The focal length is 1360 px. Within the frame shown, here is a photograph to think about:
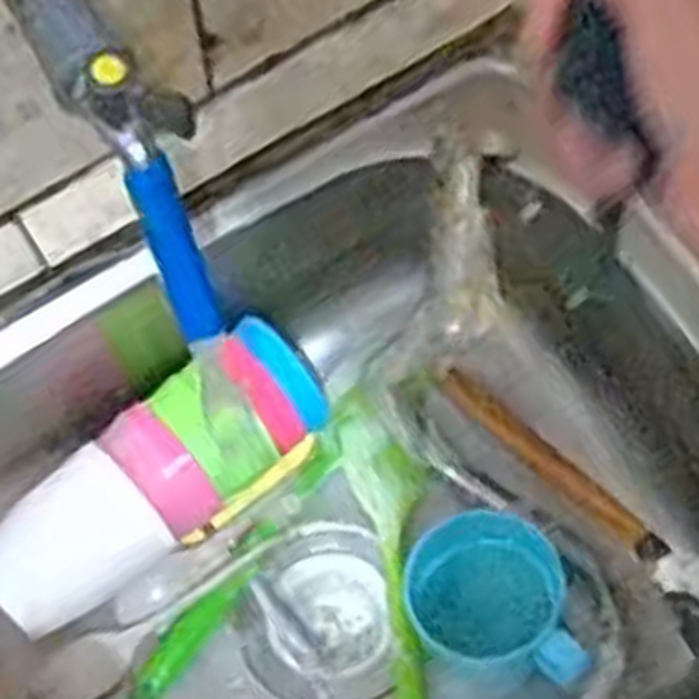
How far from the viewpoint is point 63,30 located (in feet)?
1.657

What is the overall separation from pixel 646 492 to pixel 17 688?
1.193 feet

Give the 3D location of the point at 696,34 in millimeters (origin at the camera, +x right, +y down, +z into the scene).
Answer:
(98, -88, 403)

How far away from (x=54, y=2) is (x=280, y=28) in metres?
0.218

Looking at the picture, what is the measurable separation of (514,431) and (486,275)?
10.6cm

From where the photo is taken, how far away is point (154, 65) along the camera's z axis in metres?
0.662

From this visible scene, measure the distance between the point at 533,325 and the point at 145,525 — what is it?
24.8 cm

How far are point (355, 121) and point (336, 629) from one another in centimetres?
30.9

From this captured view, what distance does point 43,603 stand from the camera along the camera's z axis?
2.420 feet

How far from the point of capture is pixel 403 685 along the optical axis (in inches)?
29.09

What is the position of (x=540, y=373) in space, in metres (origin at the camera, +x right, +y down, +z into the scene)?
(0.108, 0.014, 0.782)

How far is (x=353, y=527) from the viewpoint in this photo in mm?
780

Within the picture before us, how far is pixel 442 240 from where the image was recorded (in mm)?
697

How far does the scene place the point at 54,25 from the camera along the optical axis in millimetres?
508

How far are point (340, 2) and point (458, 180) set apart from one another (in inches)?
4.53

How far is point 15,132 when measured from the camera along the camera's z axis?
0.661 metres

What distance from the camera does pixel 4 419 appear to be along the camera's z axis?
778 millimetres

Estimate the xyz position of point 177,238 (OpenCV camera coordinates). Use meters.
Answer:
(-0.065, -0.041, 0.521)
